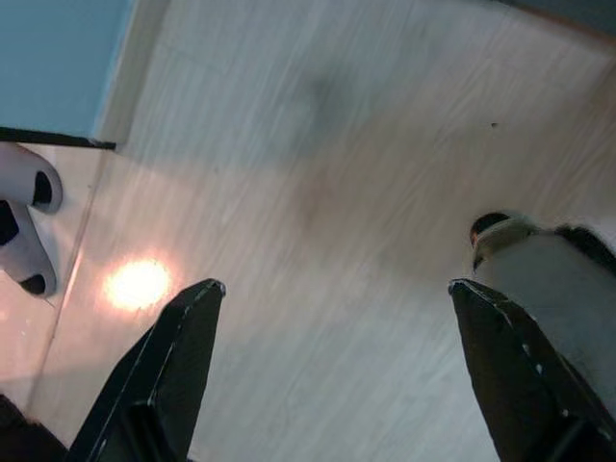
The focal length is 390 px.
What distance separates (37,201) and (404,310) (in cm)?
78.0

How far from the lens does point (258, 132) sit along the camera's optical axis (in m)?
0.685

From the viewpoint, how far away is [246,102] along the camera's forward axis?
0.692 m

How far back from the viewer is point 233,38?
0.697 metres

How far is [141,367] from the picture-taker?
72mm

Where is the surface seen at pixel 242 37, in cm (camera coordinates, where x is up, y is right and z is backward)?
(34.2, -12.3, -69.1)

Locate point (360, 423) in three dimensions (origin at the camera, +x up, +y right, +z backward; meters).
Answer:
(-0.316, 0.079, -0.632)

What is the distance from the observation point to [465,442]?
0.579 meters

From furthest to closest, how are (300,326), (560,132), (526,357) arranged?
(300,326)
(560,132)
(526,357)

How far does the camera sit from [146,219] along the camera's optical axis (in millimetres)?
781

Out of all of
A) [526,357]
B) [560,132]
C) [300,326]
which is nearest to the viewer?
[526,357]

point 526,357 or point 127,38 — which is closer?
point 526,357

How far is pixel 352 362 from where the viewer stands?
0.629m

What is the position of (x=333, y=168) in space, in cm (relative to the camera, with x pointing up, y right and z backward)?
(9.9, 3.6, -63.8)

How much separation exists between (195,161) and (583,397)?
0.735 meters

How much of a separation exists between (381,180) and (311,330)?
0.271 metres

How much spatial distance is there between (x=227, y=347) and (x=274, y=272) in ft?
0.555

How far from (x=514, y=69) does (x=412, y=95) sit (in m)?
0.142

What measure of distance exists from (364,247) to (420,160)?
0.159 m

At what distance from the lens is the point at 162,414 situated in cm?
6.8

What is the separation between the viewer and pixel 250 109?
2.263 feet

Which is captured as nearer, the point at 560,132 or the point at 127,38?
the point at 560,132

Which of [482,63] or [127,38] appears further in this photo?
[127,38]
